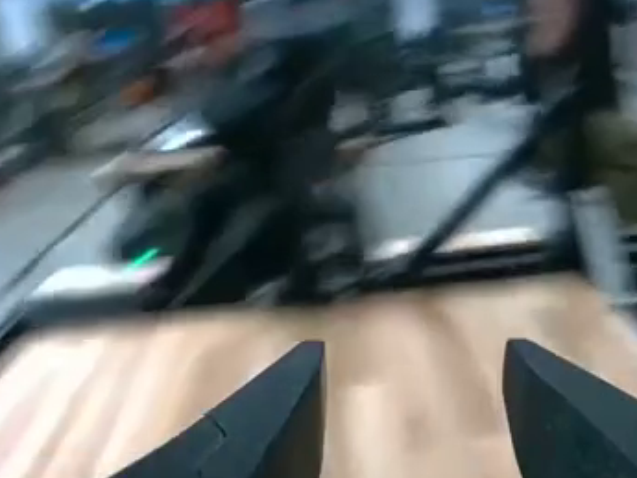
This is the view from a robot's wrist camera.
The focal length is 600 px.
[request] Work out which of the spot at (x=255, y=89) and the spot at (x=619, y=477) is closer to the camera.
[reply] spot at (x=619, y=477)
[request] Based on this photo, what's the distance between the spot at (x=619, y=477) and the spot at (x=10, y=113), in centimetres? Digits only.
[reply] 608.4
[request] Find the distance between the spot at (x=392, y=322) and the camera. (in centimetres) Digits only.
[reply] 70.7
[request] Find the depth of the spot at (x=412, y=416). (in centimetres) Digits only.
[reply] 53.4
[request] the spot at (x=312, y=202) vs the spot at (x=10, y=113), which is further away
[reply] spot at (x=10, y=113)
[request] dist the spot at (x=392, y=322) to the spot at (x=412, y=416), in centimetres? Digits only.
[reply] 18.4
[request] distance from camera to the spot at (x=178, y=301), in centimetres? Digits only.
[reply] 38.3
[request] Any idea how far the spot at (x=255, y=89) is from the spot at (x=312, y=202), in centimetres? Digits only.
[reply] 8.2
